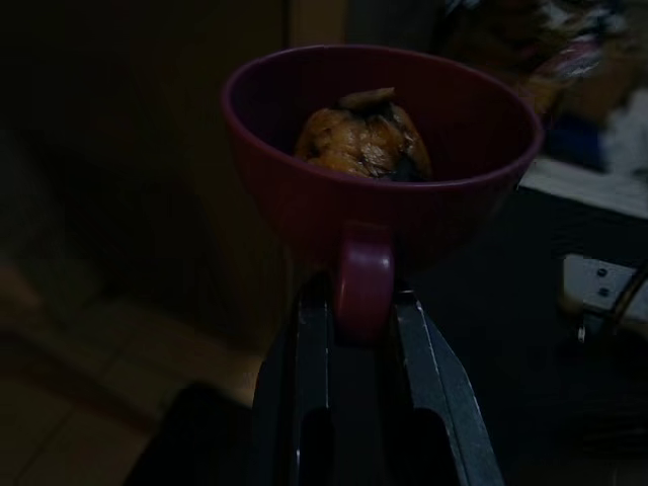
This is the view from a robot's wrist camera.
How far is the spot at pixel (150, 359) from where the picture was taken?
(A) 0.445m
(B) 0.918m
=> (B)
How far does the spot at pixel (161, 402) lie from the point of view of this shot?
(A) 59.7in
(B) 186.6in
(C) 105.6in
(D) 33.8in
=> (D)
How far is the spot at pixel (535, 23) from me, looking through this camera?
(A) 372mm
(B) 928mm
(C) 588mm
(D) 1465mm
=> (B)
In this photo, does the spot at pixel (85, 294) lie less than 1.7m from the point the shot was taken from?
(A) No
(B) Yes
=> (B)
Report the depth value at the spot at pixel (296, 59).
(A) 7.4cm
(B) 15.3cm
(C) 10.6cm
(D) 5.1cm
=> (B)
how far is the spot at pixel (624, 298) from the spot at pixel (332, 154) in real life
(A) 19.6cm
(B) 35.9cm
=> (A)
